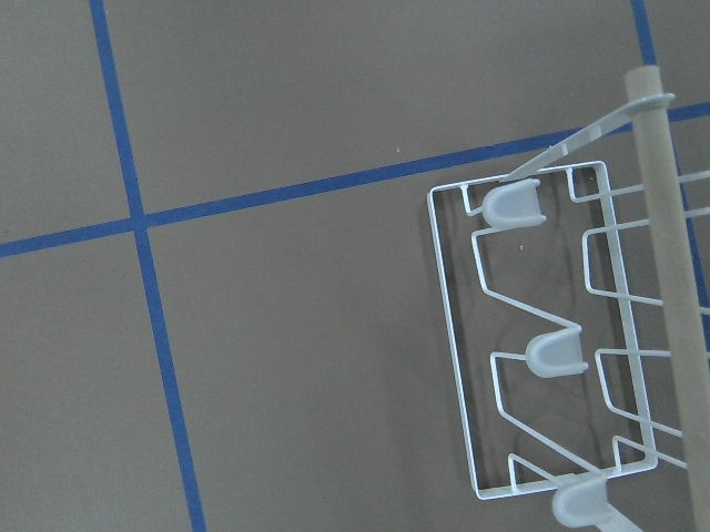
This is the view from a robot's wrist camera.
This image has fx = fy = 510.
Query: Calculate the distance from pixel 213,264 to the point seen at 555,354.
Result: 253 millimetres.
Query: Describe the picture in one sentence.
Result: A white wire frame with white plastic-looking pieces and a pale beige rod sits at the right on a grey surface marked with crossing blue lines.
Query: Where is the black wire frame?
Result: The wire frame is white, not black, and it is on the right side.
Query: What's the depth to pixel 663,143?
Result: 216 millimetres.
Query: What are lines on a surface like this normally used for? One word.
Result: Marking
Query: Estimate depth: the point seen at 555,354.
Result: 230 millimetres.
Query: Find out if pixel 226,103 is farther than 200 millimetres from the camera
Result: Yep.
